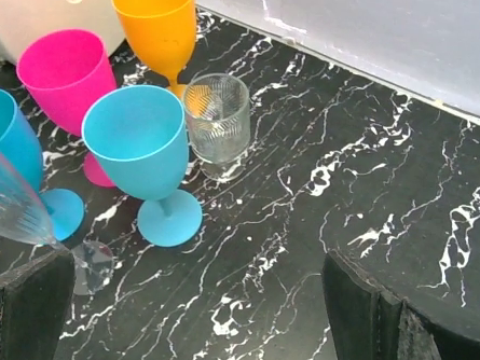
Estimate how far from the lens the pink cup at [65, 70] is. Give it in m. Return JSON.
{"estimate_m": 0.439}

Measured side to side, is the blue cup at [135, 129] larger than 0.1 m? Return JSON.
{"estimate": false}

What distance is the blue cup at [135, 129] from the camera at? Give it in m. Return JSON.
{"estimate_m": 0.400}

